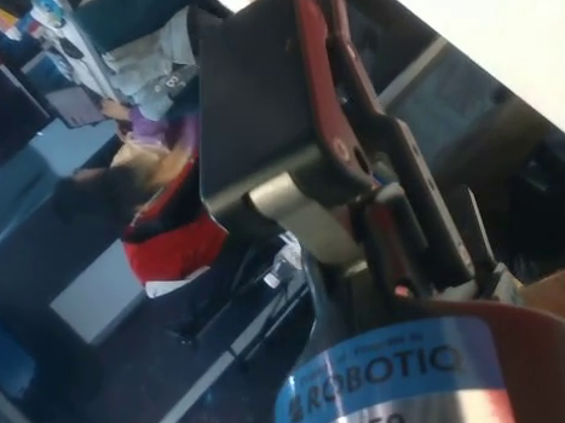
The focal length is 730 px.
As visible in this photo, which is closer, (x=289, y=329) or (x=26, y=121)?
(x=26, y=121)

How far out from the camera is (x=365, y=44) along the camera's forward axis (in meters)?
1.49

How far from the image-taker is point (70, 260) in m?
4.89

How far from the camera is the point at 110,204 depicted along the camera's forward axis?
2740 millimetres

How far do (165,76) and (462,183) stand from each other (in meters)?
0.86

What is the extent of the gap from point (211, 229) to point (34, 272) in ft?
8.55

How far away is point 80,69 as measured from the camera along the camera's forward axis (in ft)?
8.96

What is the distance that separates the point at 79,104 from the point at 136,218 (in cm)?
73.9

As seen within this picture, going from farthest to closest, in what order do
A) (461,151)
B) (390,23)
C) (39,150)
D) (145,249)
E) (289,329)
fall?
(39,150) > (289,329) > (145,249) > (461,151) > (390,23)

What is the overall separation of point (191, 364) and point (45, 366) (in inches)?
37.81

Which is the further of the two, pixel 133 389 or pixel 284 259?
pixel 133 389

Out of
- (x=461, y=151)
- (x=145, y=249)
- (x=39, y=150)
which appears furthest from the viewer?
(x=39, y=150)

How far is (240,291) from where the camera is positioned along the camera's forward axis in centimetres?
442.3

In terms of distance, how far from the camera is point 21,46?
2.90 meters

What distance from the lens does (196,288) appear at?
4.75 meters

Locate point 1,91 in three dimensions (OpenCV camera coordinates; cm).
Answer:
(-105.9, -45.5, 281.8)

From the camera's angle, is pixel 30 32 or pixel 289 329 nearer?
pixel 30 32

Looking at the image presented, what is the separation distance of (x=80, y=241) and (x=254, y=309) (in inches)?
49.80

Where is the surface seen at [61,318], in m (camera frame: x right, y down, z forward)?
(-1.461, 0.707, 4.921)

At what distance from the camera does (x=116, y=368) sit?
16.007 feet

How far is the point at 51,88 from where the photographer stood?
123.39 inches

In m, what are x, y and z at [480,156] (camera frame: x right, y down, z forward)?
(0.439, -0.122, 1.623)

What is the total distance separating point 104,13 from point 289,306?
271.8cm
